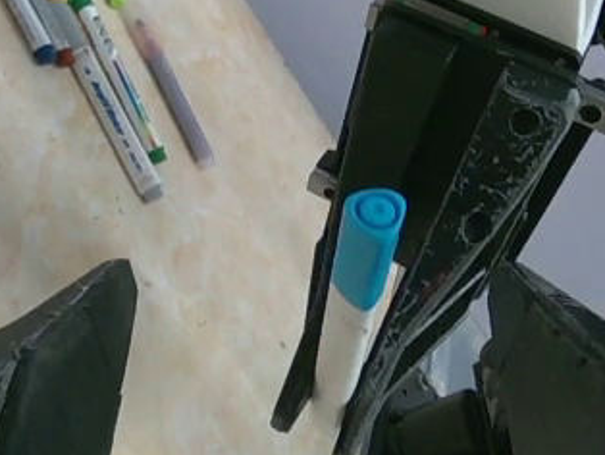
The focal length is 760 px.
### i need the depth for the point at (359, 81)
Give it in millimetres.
About 214 mm.

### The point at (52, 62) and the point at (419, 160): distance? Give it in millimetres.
That's roughly 245 mm.

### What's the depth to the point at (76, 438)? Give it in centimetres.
About 11.3 cm from the camera.

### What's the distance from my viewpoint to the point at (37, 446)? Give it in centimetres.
9.8 cm from the camera.

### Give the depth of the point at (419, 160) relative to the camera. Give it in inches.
Depth: 8.7 in.

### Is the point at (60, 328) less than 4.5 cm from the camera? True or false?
False.

